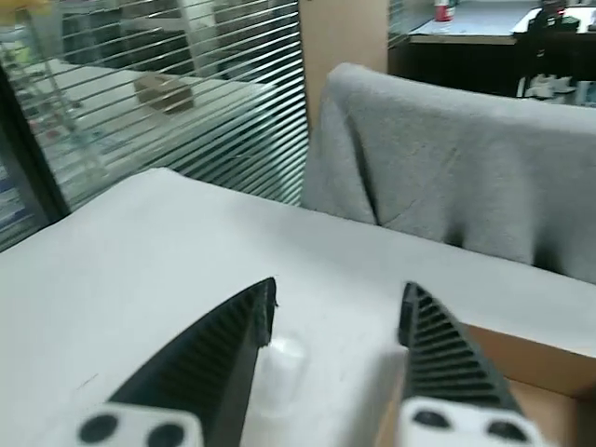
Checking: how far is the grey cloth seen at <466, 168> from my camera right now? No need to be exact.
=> 0.44 meters
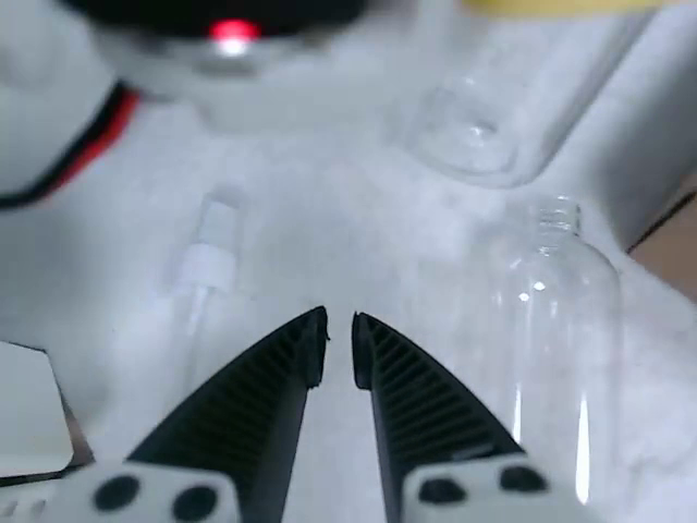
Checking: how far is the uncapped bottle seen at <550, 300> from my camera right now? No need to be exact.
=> 0.20 meters
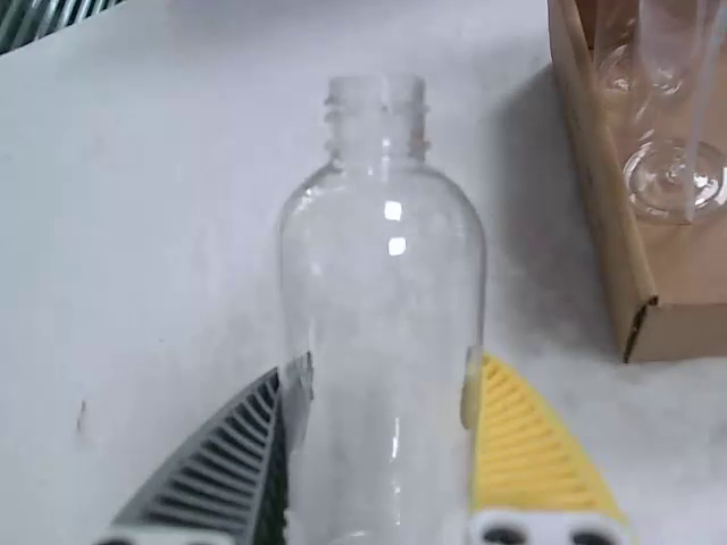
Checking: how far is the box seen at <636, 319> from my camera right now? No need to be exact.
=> 0.14 meters
